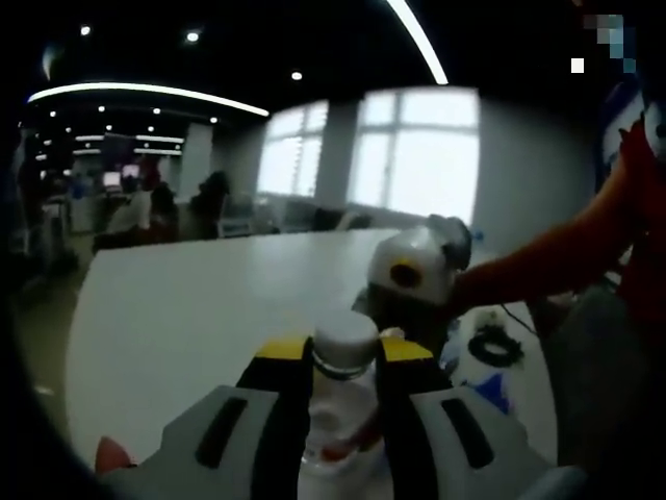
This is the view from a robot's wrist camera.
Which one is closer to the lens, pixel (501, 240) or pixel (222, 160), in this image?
Pixel (501, 240).
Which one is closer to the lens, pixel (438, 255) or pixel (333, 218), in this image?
Pixel (438, 255).
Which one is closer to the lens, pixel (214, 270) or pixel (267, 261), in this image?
Pixel (214, 270).
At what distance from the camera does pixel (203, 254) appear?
Roughly 66.1 cm.
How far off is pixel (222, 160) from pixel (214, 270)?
Roughly 587.2 cm.
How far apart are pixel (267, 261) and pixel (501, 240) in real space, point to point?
Roughly 238.4 cm.
